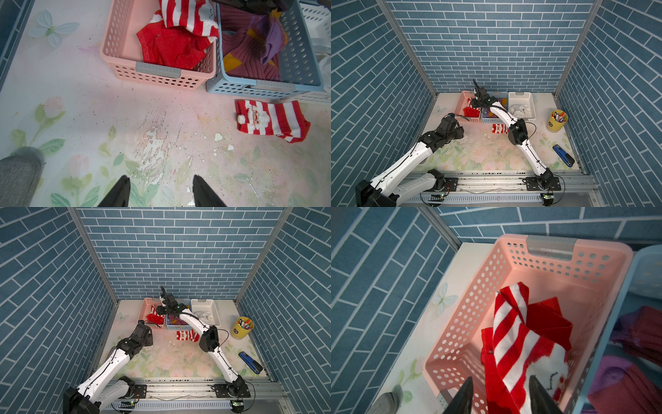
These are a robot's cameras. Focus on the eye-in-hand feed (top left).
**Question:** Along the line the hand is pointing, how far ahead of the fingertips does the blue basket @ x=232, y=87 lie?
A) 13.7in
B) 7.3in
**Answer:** B) 7.3in

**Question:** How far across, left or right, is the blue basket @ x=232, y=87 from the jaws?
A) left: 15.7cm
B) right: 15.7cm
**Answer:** B) right: 15.7cm

